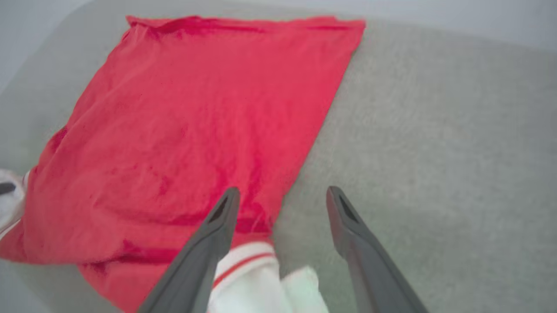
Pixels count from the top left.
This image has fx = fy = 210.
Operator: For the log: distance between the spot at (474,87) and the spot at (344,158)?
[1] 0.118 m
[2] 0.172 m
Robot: 2
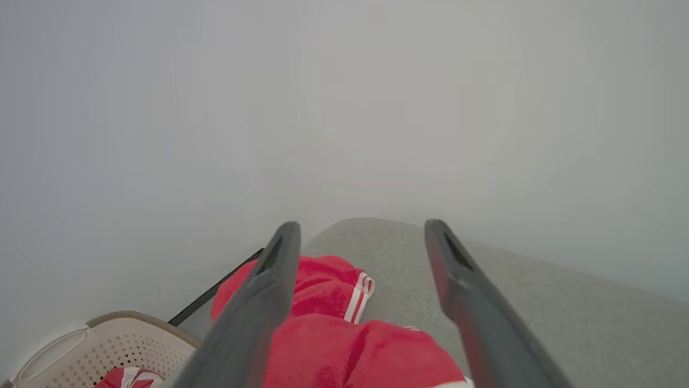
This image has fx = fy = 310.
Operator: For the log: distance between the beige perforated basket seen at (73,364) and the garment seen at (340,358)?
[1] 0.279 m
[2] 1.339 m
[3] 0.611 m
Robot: 3
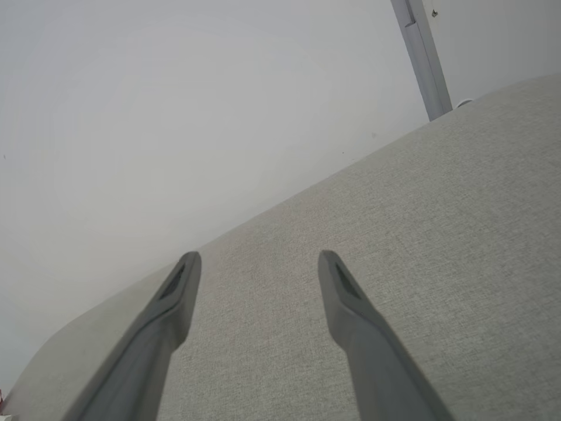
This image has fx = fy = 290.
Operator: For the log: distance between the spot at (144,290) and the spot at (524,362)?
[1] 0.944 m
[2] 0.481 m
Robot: 2
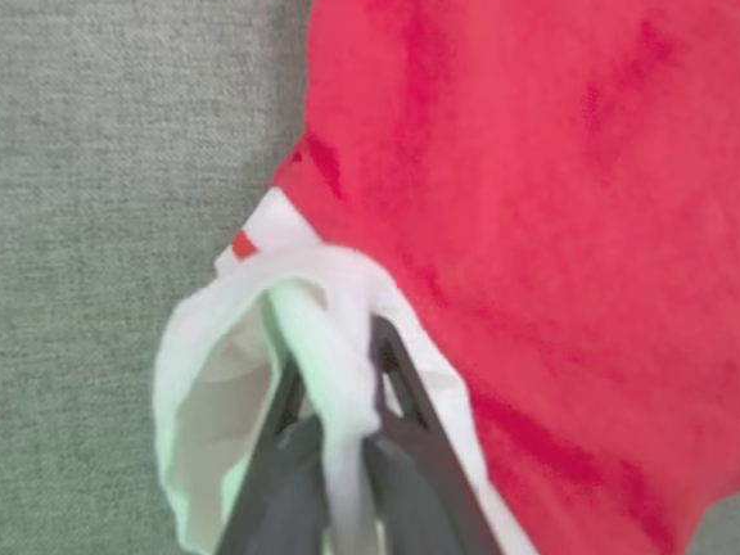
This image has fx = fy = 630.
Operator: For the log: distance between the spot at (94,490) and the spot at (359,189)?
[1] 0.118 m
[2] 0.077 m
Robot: 2
